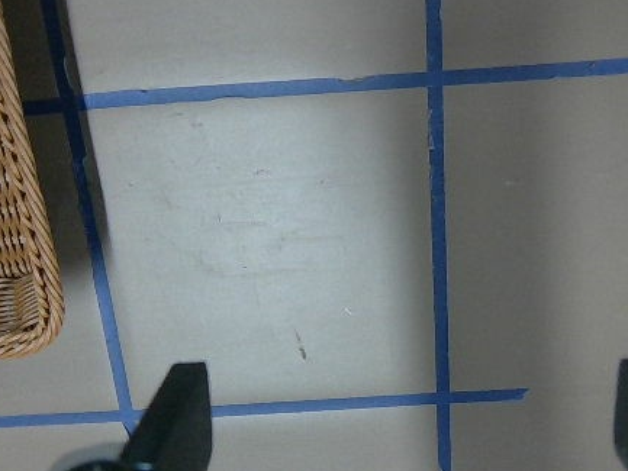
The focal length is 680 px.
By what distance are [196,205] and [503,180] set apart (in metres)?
0.21

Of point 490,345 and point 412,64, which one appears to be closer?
point 412,64

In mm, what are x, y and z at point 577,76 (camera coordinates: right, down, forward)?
(167, -101, 417)

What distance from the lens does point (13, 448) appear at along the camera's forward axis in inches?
21.27

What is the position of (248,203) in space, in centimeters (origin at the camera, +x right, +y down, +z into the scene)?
(-4.4, -2.2, 46.0)

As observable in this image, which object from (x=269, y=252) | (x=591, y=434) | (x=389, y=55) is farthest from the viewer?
(x=591, y=434)

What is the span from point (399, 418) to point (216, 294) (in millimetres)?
165

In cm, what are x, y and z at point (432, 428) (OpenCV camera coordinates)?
(9.0, 14.5, 51.2)

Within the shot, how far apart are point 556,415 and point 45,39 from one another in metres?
0.44

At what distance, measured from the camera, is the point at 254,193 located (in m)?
0.46

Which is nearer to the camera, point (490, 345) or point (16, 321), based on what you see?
point (16, 321)

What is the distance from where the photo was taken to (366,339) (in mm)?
490

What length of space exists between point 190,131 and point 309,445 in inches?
9.95

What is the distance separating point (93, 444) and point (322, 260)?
0.23 m

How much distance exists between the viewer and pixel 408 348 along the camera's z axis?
49.0 cm

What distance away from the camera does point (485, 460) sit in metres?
0.52

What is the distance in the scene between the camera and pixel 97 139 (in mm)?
452

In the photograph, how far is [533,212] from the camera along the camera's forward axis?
45.0 centimetres

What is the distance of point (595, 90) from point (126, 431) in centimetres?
41.5

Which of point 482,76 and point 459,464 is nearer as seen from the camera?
point 482,76

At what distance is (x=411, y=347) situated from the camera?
1.608 feet

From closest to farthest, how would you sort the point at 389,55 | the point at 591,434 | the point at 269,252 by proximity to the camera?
the point at 389,55 < the point at 269,252 < the point at 591,434

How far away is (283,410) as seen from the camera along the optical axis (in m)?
0.52
